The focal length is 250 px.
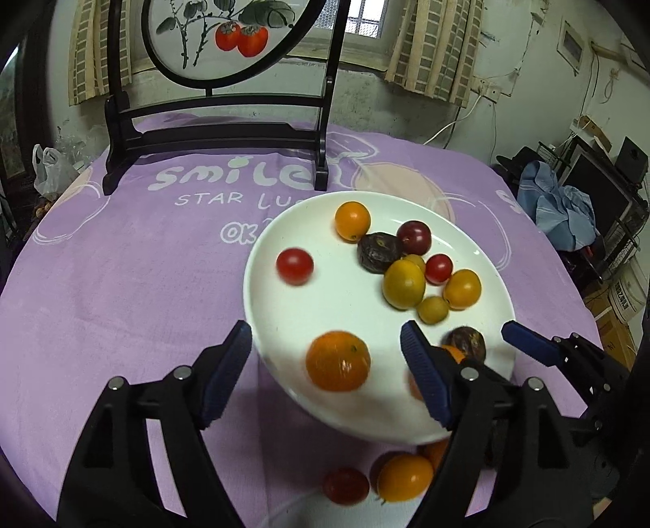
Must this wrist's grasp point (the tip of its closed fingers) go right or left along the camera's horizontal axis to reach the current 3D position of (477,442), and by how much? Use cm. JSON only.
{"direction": "right", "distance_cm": 3.9}

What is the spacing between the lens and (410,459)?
4.44 inches

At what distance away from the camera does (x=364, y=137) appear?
0.443 m

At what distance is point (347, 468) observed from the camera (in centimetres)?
11.6

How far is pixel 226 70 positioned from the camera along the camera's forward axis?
9.50 inches

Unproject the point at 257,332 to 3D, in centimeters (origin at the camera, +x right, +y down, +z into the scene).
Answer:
(-4.3, 4.8, 15.1)

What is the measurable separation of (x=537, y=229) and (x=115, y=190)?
76.1 cm

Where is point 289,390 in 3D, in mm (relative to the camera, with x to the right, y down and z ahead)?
(-20, 76, 129)

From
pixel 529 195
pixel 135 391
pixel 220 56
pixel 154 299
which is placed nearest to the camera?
pixel 135 391

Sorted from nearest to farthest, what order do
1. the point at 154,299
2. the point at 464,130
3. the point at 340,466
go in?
the point at 340,466 → the point at 154,299 → the point at 464,130

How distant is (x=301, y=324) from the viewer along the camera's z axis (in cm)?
19.2

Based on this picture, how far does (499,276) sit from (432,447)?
192 millimetres

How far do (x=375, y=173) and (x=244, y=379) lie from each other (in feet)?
1.063

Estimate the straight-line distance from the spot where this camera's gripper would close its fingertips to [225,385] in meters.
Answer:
0.065

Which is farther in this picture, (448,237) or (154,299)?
(448,237)

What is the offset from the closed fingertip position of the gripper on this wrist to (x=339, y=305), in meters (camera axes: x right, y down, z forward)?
(0.013, 0.005, 0.080)

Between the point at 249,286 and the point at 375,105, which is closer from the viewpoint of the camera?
the point at 249,286

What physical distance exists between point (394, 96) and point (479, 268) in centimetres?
88.2

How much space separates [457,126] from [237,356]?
47.53 inches

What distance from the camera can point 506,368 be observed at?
156 millimetres

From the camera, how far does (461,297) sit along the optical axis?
0.207 m

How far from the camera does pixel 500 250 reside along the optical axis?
0.293 m

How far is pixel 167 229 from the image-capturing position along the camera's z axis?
23.4cm

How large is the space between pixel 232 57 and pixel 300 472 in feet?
1.402

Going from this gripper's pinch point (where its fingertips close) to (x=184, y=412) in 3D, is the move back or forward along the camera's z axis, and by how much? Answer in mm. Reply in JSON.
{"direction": "back", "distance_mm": 77}

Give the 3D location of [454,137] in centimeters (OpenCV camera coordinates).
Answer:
(59.8, -55.4, 94.4)

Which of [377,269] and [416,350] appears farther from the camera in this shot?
[377,269]
